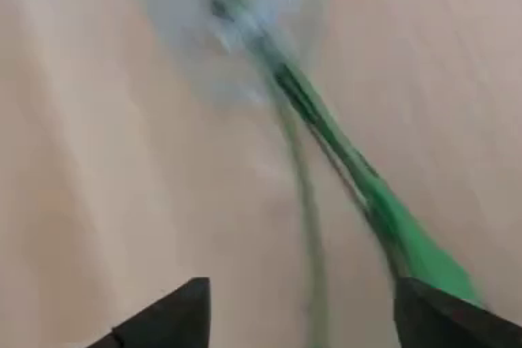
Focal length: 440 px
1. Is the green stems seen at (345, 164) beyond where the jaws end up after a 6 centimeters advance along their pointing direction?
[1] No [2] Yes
[2] Yes
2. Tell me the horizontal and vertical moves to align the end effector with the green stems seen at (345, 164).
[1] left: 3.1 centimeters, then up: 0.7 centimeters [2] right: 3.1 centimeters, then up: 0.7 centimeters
[2] right: 3.1 centimeters, then up: 0.7 centimeters
